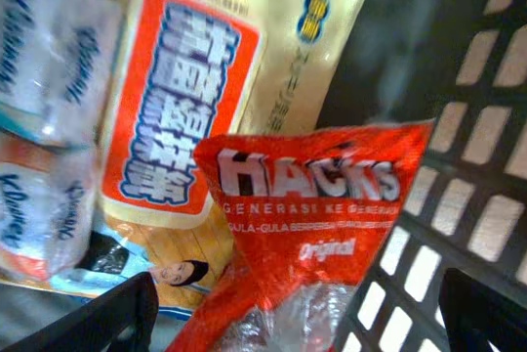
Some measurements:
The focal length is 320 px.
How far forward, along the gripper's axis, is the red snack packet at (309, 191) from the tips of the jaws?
Around 39 millimeters forward.
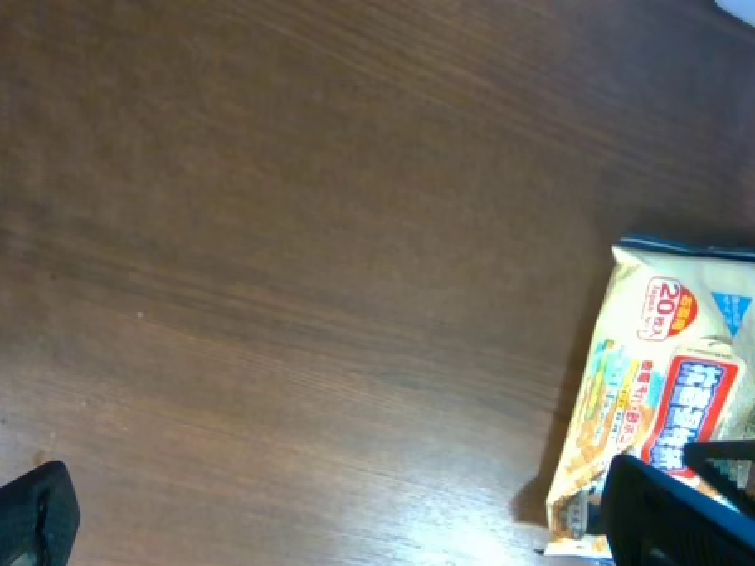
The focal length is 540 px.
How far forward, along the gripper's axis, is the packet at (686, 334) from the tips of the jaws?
Around 215 millimeters forward.
